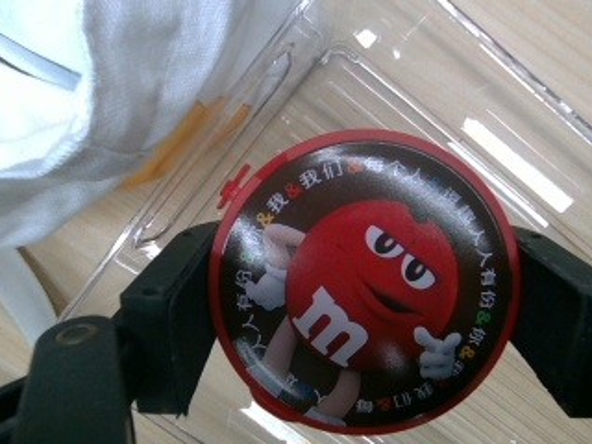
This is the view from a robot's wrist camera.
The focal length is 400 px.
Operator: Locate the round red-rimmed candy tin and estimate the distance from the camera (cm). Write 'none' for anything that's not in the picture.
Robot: (x=363, y=282), 7 cm
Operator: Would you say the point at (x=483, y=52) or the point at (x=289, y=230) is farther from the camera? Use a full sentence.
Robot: Of the point at (x=483, y=52) and the point at (x=289, y=230), the more distant from the viewpoint is the point at (x=483, y=52).
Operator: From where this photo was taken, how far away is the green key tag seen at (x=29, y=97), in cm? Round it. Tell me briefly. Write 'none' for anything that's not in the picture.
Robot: none
